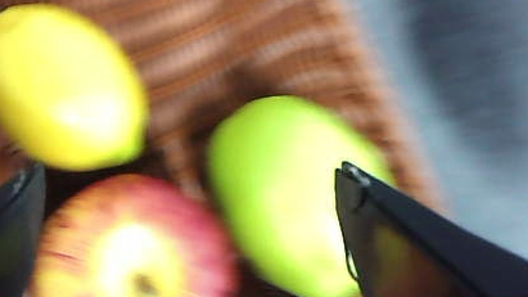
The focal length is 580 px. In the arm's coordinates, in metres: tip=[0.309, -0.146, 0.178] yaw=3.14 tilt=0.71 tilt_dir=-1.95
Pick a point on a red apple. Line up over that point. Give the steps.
Red apple: at (135, 271)
Where the gripper would land: (116, 221)
Gap right in the picture ≈ 0.007 m
Gap up in the picture ≈ -0.017 m
Picture right, in the arm's axes = (cos(yaw), sin(yaw)) = (cos(3.14), sin(3.14)) = (-1.000, 0.002)
Picture up, in the arm's axes = (-sin(yaw), cos(yaw)) = (-0.002, -1.000)
Move = gap right × picture right + gap up × picture up = 0.007 × (-1.000, 0.002) + (-0.017) × (-0.002, -1.000) = (-0.007, 0.017) m
New position = tip + move = (0.309, -0.146) + (-0.007, 0.017) = (0.302, -0.129) m
Distance to move = √((-0.007)² + 0.017²) = 0.018 m
Already lined up (within 0.02 m)? 0.018 < 0.02, so yes
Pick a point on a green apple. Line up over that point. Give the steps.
Green apple: at (284, 192)
Where the gripper would land: (116, 221)
Gap right in the picture ≈ 0.066 m
Gap up in the picture ≈ 0.011 m
Picture right, in the arm's axes = (cos(yaw), sin(yaw)) = (cos(3.14), sin(3.14)) = (-1.000, 0.002)
Picture up, in the arm's axes = (-sin(yaw), cos(yaw)) = (-0.002, -1.000)
Move = gap right × picture right + gap up × picture up = 0.066 × (-1.000, 0.002) + 0.011 × (-0.002, -1.000) = (-0.066, -0.011) m
New position = tip + move = (0.309, -0.146) + (-0.066, -0.011) = (0.243, -0.157) m
Distance to move = √((-0.066)² + (-0.011)²) = 0.067 m
Already lined up (within 0.02 m)? 0.067 ≥ 0.02, so no
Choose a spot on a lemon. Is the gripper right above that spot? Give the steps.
Lemon: at (58, 86)
Where the gripper would land: (116, 221)
Gap right in the picture ≈ -0.023 m
Gap up in the picture ≈ 0.052 m
Picture right, in the arm's axes = (cos(yaw), sin(yaw)) = (cos(3.14), sin(3.14)) = (-1.000, 0.002)
Picture up, in the arm's axes = (-sin(yaw), cos(yaw)) = (-0.002, -1.000)
Move = gap right × picture right + gap up × picture up = -0.023 × (-1.000, 0.002) + 0.052 × (-0.002, -1.000) = (0.023, -0.052) m
New position = tip + move = (0.309, -0.146) + (0.023, -0.052) = (0.332, -0.198) m
Distance to move = √(0.023² + (-0.052)²) = 0.057 m
Lined up (within 0.02 m)? 0.057 ≥ 0.02, so no
